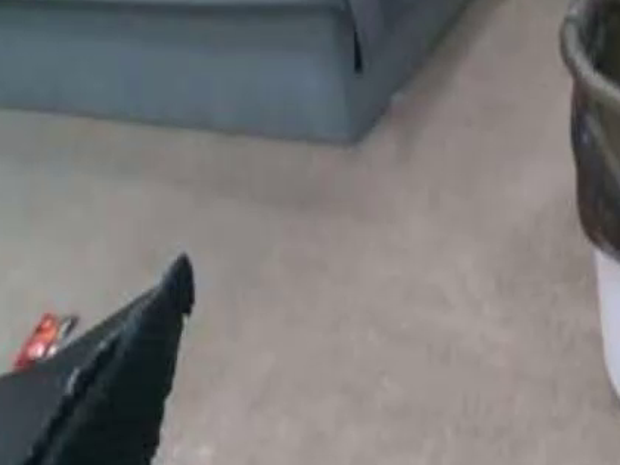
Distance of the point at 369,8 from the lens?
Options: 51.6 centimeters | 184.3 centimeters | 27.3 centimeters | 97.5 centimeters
97.5 centimeters
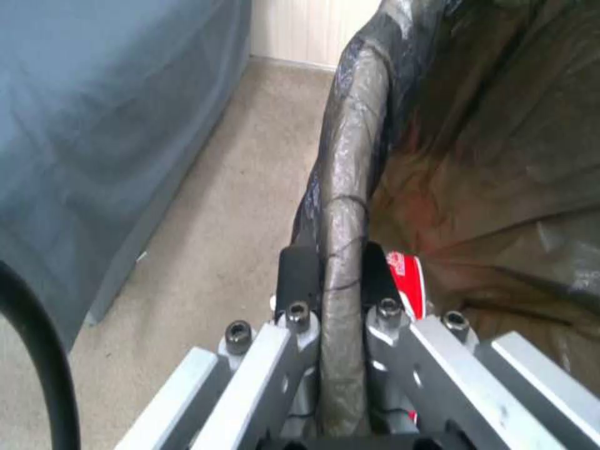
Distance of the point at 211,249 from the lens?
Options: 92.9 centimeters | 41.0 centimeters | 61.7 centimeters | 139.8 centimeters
61.7 centimeters
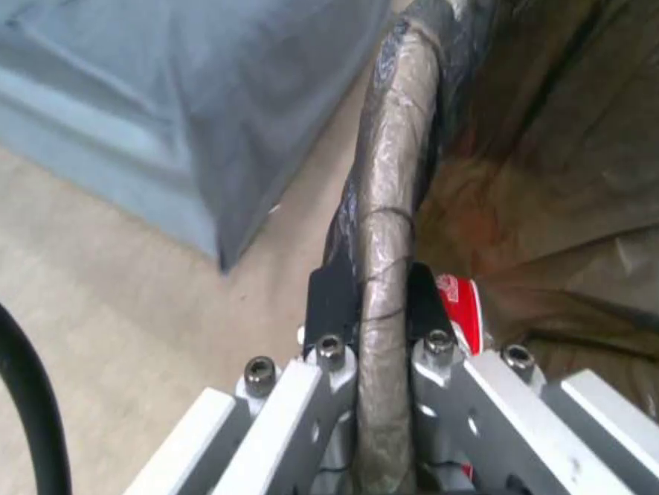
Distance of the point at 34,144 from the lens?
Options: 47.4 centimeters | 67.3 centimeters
67.3 centimeters
